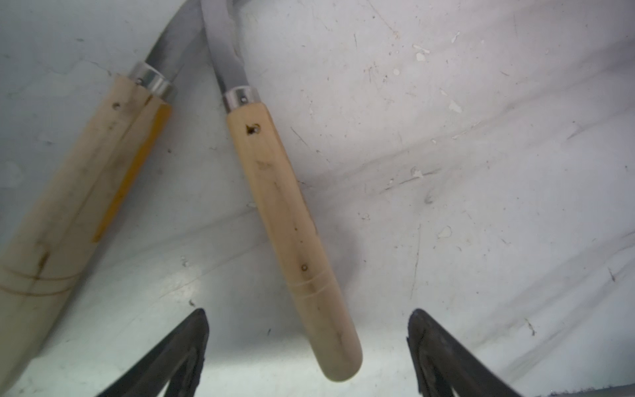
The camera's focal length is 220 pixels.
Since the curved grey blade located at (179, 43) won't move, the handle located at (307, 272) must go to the left in the image to meet it.
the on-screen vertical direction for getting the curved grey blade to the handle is down
